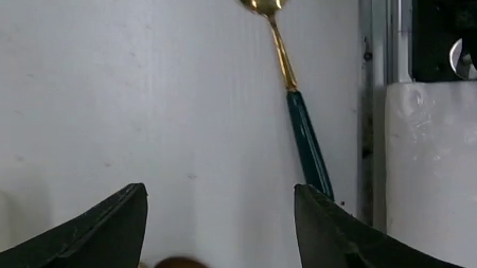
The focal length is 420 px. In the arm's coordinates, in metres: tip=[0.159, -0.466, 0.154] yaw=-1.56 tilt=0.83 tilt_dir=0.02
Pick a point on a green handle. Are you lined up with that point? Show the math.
Green handle: pixel (307, 140)
Where the gripper would land, going straight down: (228, 160)
Offset right in the picture ≈ 0.052 m
Offset up in the picture ≈ 0.013 m
Picture right, in the arm's axes = (cos(yaw), sin(yaw)) = (cos(-1.56), sin(-1.56)) = (0.011, -1.000)
Picture up, in the arm's axes = (-sin(yaw), cos(yaw)) = (1.000, 0.011)
Move = offset right × picture right + offset up × picture up = 0.052 × (0.011, -1.000) + 0.013 × (1.000, 0.011) = (0.014, -0.052) m
New position = tip + move = (0.159, -0.466) + (0.014, -0.052) = (0.173, -0.518) m
Length of the move = √(0.014² + (-0.052)²) = 0.054 m
Lined up (within 0.02 m)? 0.054 ≥ 0.02, so no
